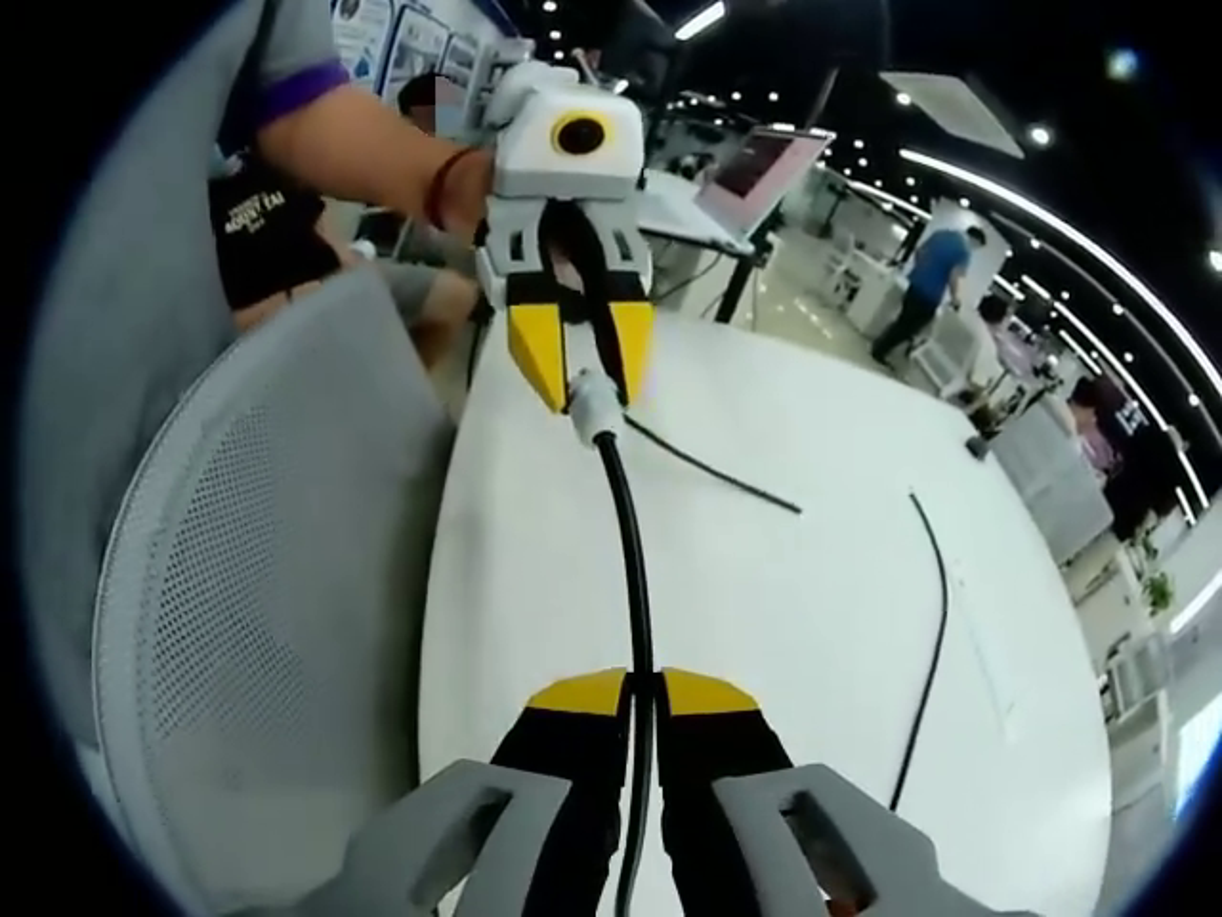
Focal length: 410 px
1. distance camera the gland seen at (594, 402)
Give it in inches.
6 inches
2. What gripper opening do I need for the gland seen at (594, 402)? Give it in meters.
0.02 meters
